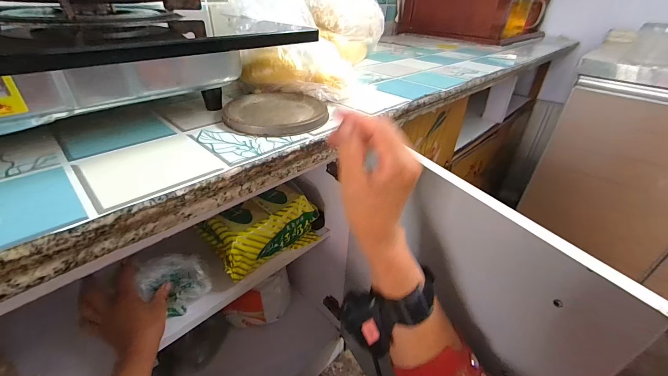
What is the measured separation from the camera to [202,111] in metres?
0.377

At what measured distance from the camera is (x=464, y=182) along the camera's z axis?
1.115 feet

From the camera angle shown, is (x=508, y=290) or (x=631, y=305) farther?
(x=508, y=290)

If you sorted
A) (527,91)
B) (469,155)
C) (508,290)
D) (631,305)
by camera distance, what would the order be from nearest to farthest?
(631,305) → (508,290) → (469,155) → (527,91)

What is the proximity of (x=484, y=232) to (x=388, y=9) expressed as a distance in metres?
1.083

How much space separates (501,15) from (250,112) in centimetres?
97.1

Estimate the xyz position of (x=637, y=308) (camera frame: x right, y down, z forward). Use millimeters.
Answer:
(223, 88, 221)

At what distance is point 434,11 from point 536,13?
419mm

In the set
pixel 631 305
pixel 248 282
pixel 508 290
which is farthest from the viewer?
pixel 248 282

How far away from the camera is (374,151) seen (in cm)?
24.7

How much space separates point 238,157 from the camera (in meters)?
0.283

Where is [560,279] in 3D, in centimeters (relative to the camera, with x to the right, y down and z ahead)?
(20.0, 8.0, 26.5)

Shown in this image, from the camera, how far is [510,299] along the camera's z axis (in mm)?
316

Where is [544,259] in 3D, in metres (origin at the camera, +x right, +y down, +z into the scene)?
(0.192, 0.065, 0.274)

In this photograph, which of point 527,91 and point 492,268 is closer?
point 492,268

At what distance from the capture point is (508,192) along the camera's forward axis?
1.622m

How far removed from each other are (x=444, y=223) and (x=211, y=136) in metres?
0.288

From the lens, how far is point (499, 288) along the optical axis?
325mm

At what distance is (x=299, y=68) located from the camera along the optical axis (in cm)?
40.8

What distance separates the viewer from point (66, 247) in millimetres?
197

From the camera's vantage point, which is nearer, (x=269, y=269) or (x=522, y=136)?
(x=269, y=269)

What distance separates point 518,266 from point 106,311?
51.6 centimetres

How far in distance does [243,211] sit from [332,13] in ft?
1.355
